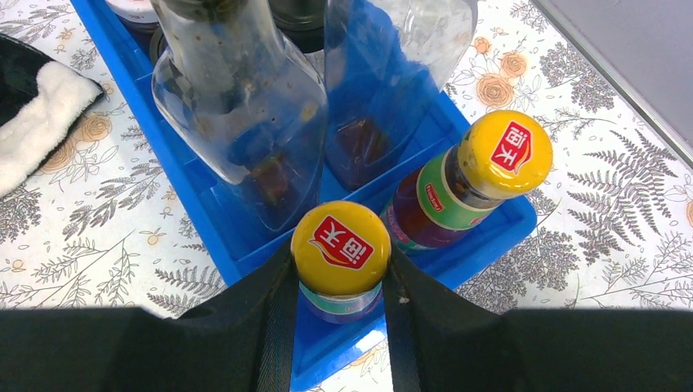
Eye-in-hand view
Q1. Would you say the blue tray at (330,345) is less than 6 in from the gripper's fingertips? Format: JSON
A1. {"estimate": true}

